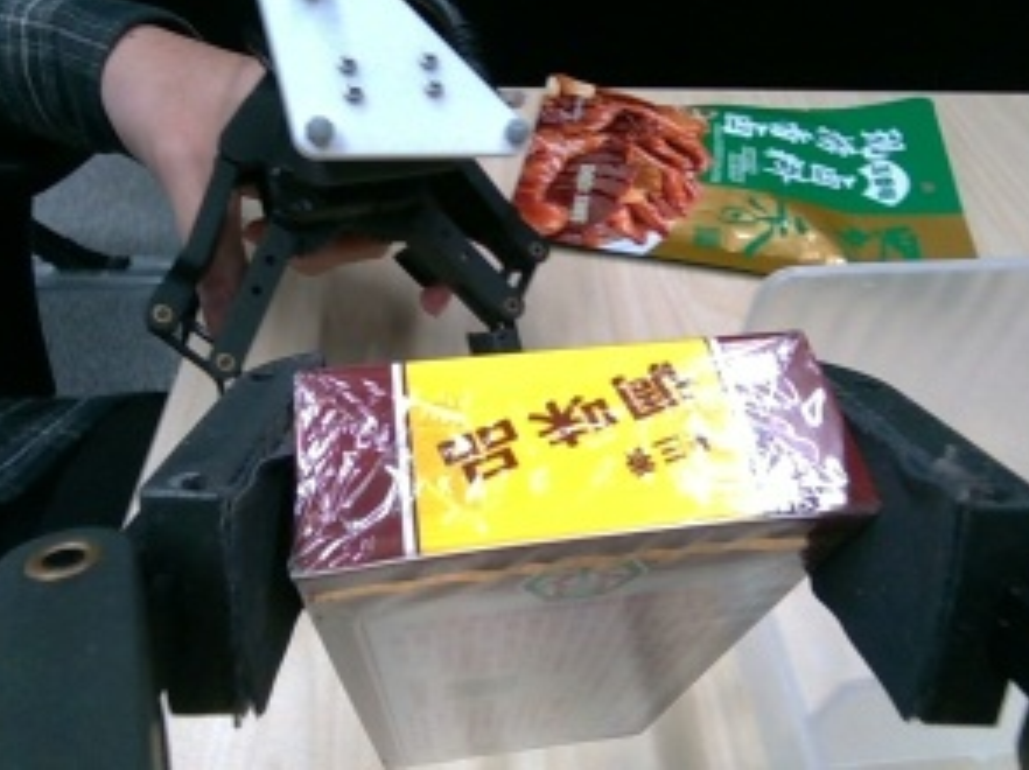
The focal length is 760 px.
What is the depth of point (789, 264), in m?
0.373
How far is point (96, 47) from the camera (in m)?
0.281
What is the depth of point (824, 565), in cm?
8.7
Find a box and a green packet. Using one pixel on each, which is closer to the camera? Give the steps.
Box: at (568, 509), depth ~ 7.2 cm
Green packet: at (743, 187), depth ~ 40.3 cm
Comparison: 7.2 < 40.3
Answer: box
